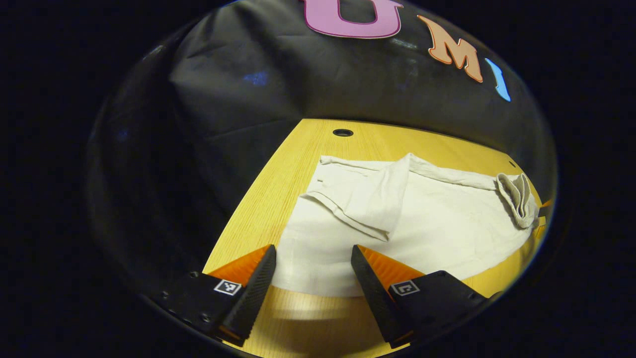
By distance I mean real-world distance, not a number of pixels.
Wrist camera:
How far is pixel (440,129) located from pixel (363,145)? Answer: approximately 0.391 m
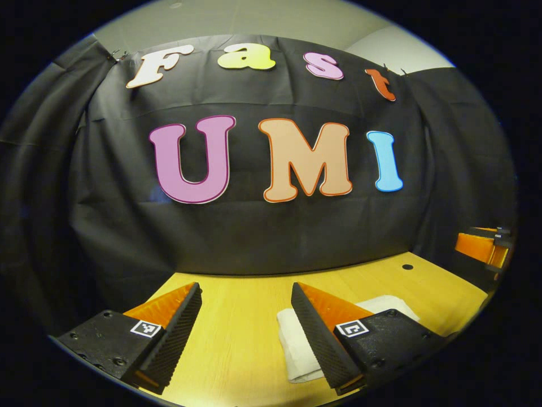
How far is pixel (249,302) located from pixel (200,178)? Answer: approximately 0.481 m
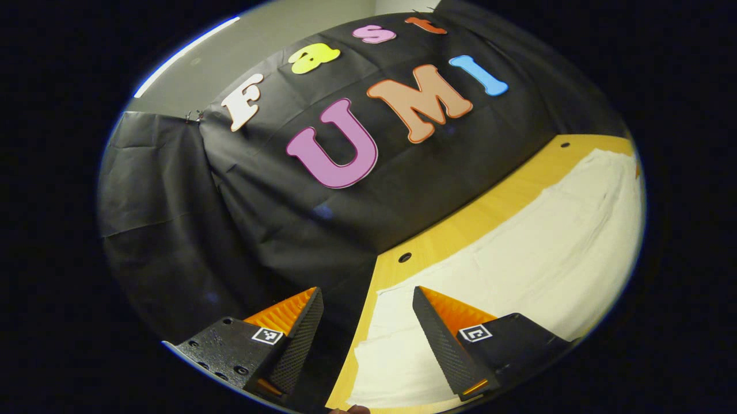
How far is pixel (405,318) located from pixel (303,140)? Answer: approximately 0.713 m
